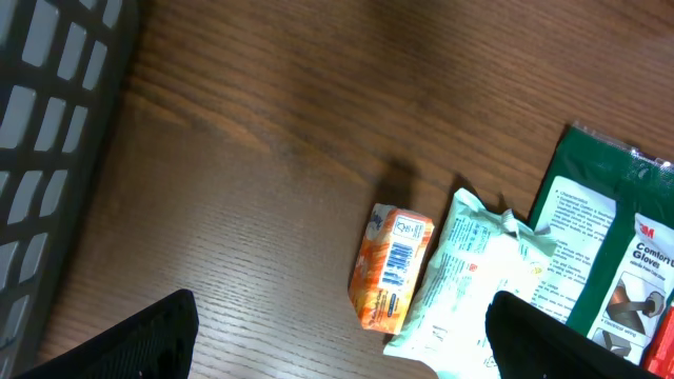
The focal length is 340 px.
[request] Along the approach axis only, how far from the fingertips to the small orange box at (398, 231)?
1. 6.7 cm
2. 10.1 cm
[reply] 2. 10.1 cm
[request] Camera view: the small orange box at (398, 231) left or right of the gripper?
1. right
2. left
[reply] 1. right
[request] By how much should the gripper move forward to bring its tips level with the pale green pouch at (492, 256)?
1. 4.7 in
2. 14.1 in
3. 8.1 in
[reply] 1. 4.7 in
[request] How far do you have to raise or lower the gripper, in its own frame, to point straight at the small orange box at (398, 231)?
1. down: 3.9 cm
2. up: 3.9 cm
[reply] 1. down: 3.9 cm
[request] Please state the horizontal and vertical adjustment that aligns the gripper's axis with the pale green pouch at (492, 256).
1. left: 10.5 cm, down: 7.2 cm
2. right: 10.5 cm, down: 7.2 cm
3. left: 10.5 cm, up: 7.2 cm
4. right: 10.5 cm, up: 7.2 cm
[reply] 2. right: 10.5 cm, down: 7.2 cm
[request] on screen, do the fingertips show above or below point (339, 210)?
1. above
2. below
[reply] 2. below
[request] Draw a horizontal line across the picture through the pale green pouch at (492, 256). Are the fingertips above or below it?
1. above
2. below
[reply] 2. below
